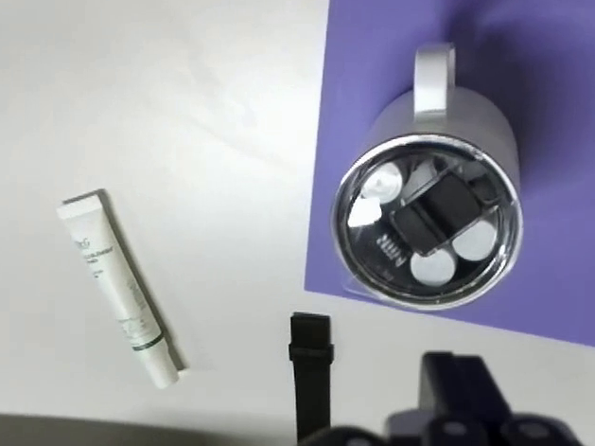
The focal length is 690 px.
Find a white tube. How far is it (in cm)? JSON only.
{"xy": [81, 213], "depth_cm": 45.3}
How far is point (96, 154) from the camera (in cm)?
43.8
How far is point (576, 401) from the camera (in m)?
0.458
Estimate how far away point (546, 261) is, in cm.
41.0
